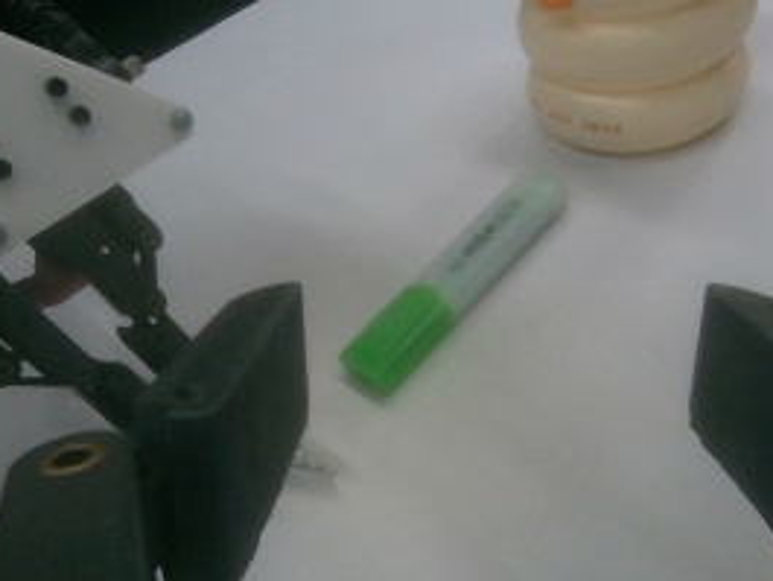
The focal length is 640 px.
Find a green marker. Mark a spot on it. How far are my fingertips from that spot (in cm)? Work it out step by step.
Where the fingertips would meet: pixel (492, 317), depth ~ 11.2 cm
Green marker: pixel (406, 331), depth ~ 22.7 cm
Ahead = object depth - fingertip depth = 22.7 - 11.2 = 11.5 cm
Right of the fingertips ~ -2.1 cm
Down from the fingertips ~ 1.2 cm
Straight-line distance = sqrt(ahead**2 + right**2 + down**2) = sqrt(11.5**2 + (-2.1)**2 + 1.2**2) = 11.8 cm
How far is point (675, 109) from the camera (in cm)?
26.8
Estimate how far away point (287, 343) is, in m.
0.089
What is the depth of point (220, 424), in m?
0.066
